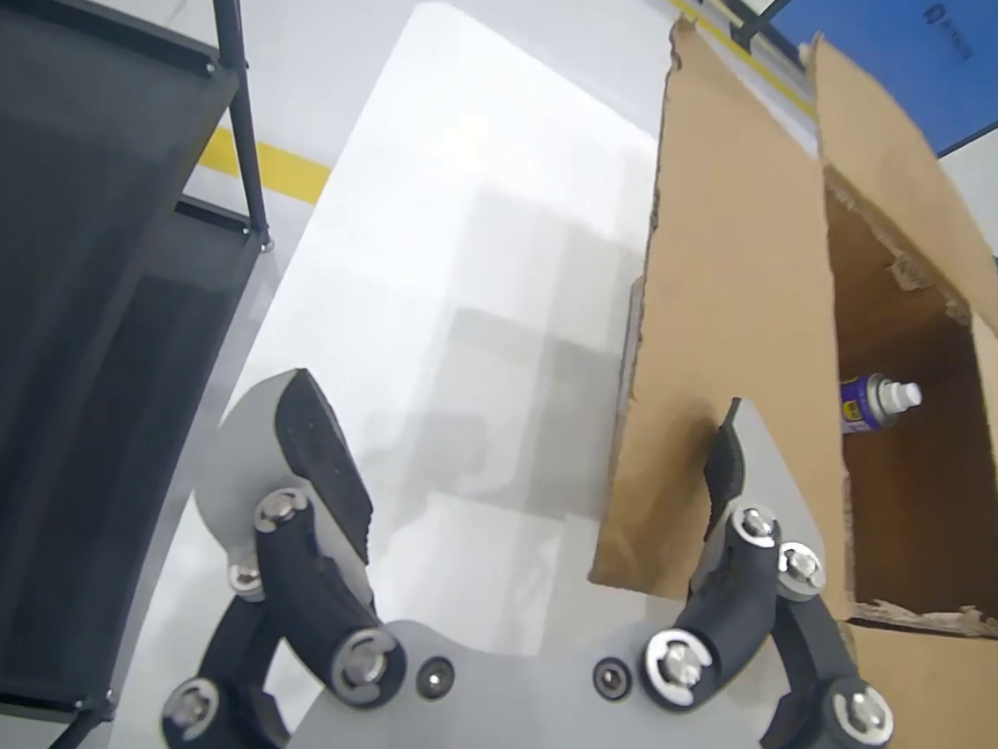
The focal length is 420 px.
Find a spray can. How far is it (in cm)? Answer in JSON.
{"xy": [878, 400], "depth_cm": 30.6}
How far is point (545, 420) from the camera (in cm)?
29.4
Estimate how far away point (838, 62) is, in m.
0.26
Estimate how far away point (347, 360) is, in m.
0.24
